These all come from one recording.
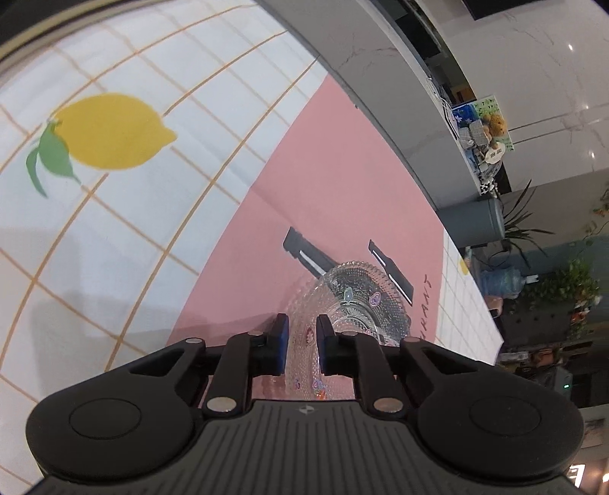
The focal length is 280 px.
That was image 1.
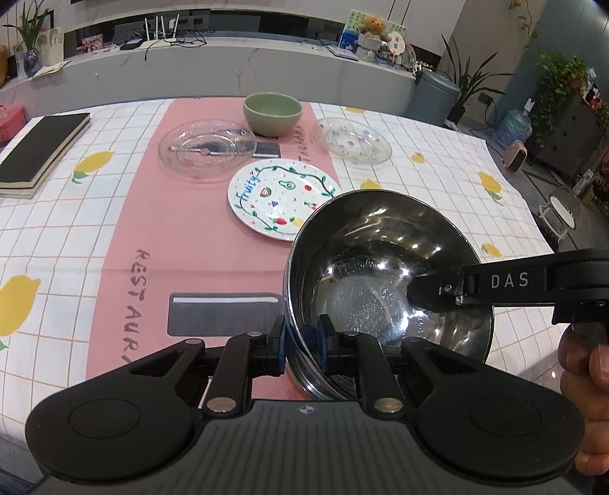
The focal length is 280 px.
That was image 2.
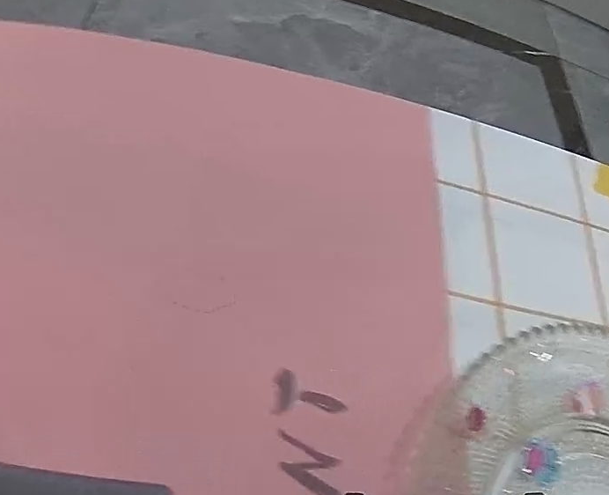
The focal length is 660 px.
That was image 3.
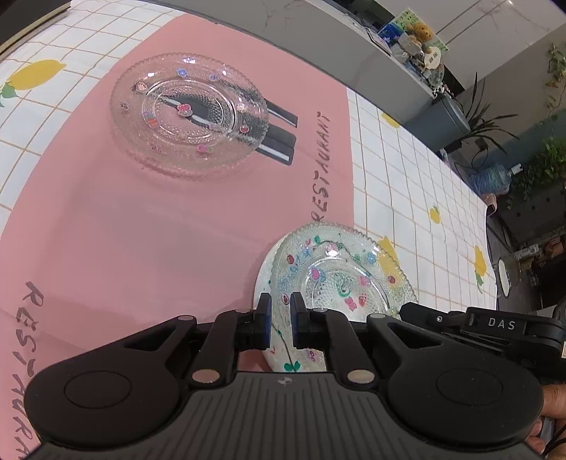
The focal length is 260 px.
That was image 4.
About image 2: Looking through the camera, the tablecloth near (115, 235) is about 277 mm away.
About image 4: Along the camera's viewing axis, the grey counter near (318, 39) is 1042 mm out.
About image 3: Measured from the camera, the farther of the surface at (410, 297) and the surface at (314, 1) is the surface at (314, 1).
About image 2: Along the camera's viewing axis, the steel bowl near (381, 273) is 189 mm out.
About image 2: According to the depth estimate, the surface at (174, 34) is 1092 mm from the camera.
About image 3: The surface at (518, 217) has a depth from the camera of 248 mm.
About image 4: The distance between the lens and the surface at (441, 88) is 1243 mm.
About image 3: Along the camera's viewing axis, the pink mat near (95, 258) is 186 mm out.
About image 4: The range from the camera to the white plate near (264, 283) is 182 mm.
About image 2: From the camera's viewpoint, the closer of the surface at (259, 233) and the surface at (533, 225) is the surface at (259, 233).
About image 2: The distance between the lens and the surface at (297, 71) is 1302 mm.
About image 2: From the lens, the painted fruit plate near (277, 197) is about 355 mm away.
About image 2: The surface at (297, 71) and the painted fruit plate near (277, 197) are 1313 mm apart.
